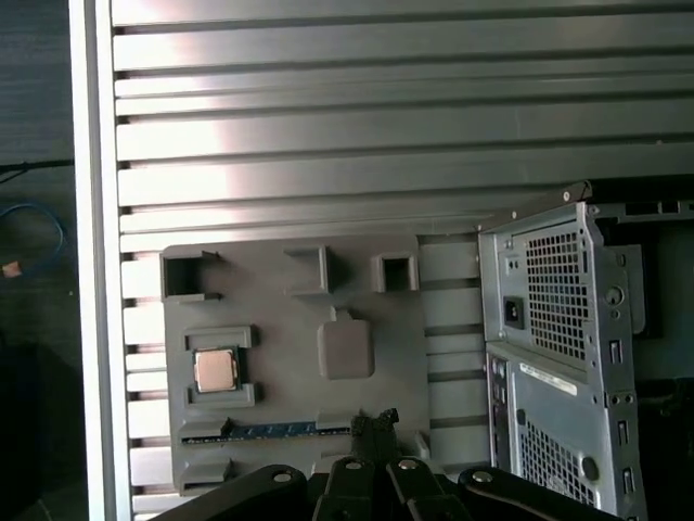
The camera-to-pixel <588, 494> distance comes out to 22 centimetres.
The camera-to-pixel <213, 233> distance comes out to 37 centimetres.
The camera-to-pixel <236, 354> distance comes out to 35 centimetres.
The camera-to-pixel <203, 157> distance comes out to 38 centimetres.
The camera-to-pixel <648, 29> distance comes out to 38 centimetres.
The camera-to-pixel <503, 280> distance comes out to 35 centimetres.
